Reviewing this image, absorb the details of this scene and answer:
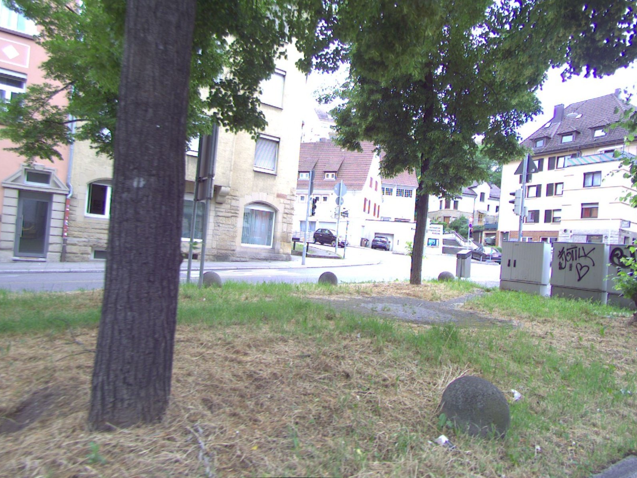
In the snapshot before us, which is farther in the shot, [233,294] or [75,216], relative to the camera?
[75,216]

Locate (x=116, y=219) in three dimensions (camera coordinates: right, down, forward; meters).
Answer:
(-1.21, -0.11, 2.28)

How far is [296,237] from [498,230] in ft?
119

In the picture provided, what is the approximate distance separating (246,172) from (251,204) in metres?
1.54

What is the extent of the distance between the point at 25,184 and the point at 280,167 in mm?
10656

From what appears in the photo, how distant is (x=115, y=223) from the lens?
2.29 meters

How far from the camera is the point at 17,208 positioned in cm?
1408

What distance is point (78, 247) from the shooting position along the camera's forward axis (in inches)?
585

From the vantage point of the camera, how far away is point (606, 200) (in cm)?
3969

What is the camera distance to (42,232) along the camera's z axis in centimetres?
1449

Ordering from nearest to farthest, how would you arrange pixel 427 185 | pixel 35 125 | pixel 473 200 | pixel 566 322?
pixel 35 125, pixel 566 322, pixel 427 185, pixel 473 200

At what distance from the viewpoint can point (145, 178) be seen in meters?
2.34

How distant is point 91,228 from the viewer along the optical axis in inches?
598

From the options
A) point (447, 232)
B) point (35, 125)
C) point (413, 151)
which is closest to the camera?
point (35, 125)

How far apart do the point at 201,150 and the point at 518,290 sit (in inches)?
304

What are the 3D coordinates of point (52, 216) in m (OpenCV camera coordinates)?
(-10.11, -0.81, 14.38)

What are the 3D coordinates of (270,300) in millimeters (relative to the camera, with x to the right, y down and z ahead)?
(-716, 881, 5814)

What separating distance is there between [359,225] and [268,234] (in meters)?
26.9

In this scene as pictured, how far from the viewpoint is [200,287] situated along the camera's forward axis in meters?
6.91

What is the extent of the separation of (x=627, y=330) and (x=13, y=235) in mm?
17934

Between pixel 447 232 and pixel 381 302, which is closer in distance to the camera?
pixel 381 302

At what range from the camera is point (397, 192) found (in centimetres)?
6341

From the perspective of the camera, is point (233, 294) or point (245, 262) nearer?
point (233, 294)
